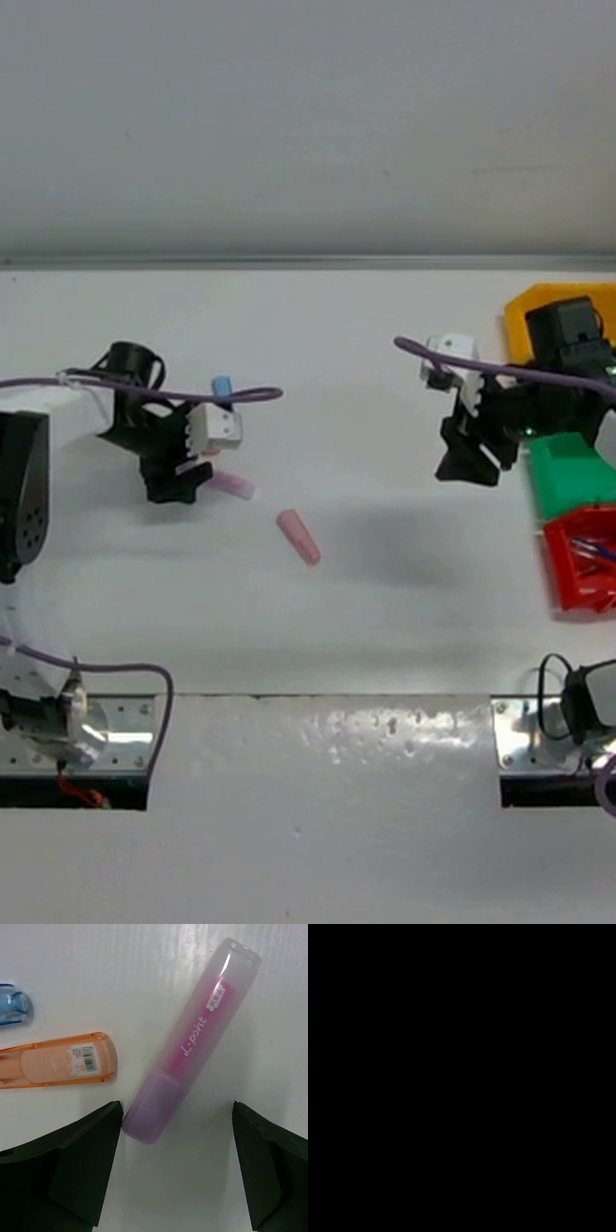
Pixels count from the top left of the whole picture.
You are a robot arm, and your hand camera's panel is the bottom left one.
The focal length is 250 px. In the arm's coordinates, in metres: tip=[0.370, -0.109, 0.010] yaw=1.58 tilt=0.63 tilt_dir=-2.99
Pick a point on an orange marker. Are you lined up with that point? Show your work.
Orange marker: at (43, 1060)
Spot straight below the gripper: (175, 1109)
Gap right in the picture ≈ -0.069 m
Gap up in the picture ≈ 0.032 m
Picture right, in the arm's axes = (cos(yaw), sin(yaw)) = (cos(1.58), sin(1.58)) = (-0.009, 1.000)
Picture up, in the arm's axes = (-sin(yaw), cos(yaw)) = (-1.000, -0.009)
Move = gap right × picture right + gap up × picture up = -0.069 × (-0.009, 1.000) + 0.032 × (-1.000, -0.009) = (-0.031, -0.069) m
Goal = tip + move = (0.370, -0.109) + (-0.031, -0.069) = (0.339, -0.178) m
Distance to move = √((-0.031)² + (-0.069)²) = 0.076 m
Lined up (within 0.02 m)? 0.076 ≥ 0.02, so no
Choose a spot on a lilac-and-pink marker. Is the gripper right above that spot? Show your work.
Lilac-and-pink marker: at (191, 1039)
Spot straight below the gripper: (175, 1109)
Gap right in the picture ≈ 0.010 m
Gap up in the picture ≈ 0.042 m
Picture right, in the arm's axes = (cos(yaw), sin(yaw)) = (cos(1.58), sin(1.58)) = (-0.009, 1.000)
Picture up, in the arm's axes = (-sin(yaw), cos(yaw)) = (-1.000, -0.009)
Move = gap right × picture right + gap up × picture up = 0.010 × (-0.009, 1.000) + 0.042 × (-1.000, -0.009) = (-0.042, 0.010) m
Goal = tip + move = (0.370, -0.109) + (-0.042, 0.010) = (0.328, -0.099) m
Distance to move = √((-0.042)² + 0.010²) = 0.043 m
Lined up (within 0.02 m)? 0.043 ≥ 0.02, so no
